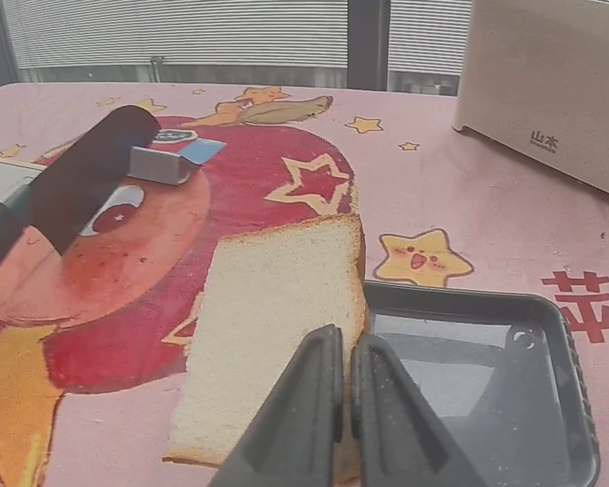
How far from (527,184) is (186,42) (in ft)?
3.16

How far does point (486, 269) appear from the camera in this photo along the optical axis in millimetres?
218

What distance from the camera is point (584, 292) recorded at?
0.631 ft

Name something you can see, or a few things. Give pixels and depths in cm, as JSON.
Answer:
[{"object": "bread", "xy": [274, 332], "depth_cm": 10.2}, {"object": "plate", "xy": [518, 436], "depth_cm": 14.2}]

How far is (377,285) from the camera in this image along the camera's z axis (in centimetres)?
20.0

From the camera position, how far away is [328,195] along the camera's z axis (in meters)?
0.29

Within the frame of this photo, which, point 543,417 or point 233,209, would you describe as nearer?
point 543,417

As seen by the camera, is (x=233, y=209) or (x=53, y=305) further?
(x=233, y=209)

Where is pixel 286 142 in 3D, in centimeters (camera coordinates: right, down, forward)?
(-2.0, -10.1, 36.1)

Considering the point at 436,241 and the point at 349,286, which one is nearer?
the point at 349,286

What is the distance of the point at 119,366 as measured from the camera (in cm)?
18.9

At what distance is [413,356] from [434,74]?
733mm

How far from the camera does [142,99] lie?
1.608 ft

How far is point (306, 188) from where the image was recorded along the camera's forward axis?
0.980 ft

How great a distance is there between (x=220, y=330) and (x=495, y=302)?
5.92 inches

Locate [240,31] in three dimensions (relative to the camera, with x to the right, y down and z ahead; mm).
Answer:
(-181, -539, 835)

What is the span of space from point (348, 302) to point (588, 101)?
0.28 meters

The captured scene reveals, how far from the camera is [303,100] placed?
448 mm
